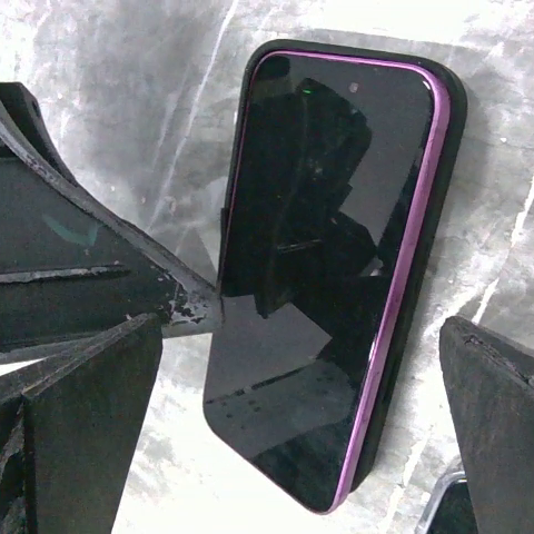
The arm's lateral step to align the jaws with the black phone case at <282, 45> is 0.006 meters to the left.
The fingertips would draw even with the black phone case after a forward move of 0.071 meters.
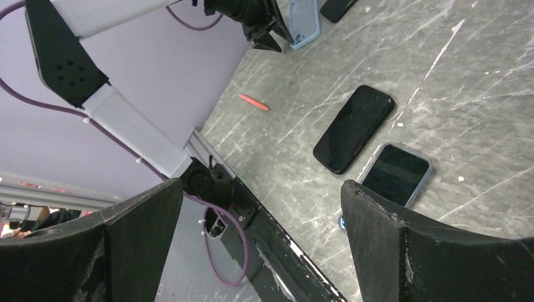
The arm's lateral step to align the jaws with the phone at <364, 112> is 0.156 meters to the right.
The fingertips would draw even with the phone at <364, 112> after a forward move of 0.253 meters.
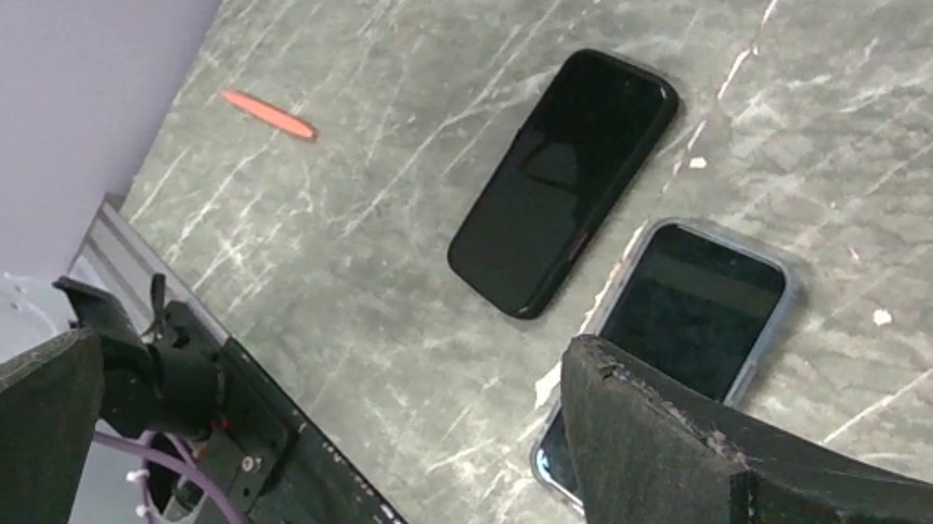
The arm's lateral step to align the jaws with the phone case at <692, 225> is 0.171 meters to the right.
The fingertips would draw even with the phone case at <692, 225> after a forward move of 0.183 meters.
